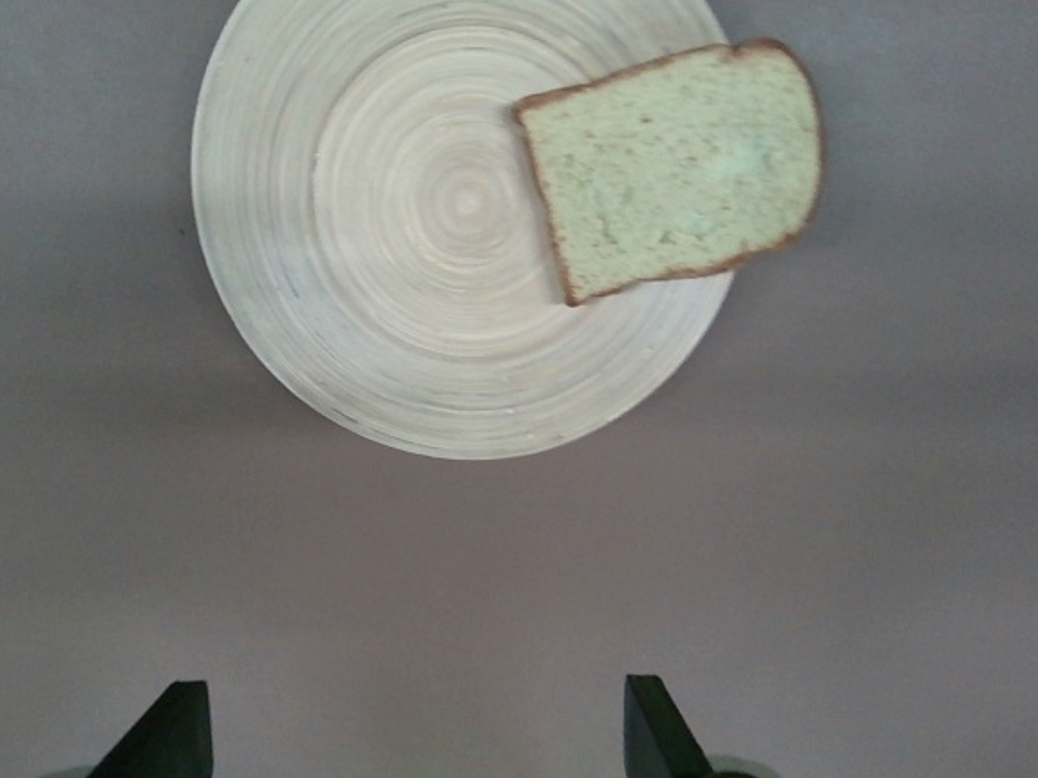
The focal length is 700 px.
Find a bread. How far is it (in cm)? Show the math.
Position in the image: (679, 165)
Edge pixels: (544, 206), (821, 128)
Apparent span = √((821 − 544)² + (206 − 128)²) = 288 px
True span ≈ 14.0 cm
Distance = focal length × true span ÷ apparent span = 700 × 14.0 ÷ 288 = 34.0 cm
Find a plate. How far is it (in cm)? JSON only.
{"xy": [369, 210], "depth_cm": 40.9}
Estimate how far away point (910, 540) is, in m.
0.508
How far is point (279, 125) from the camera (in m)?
0.379
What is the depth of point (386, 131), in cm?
39.1
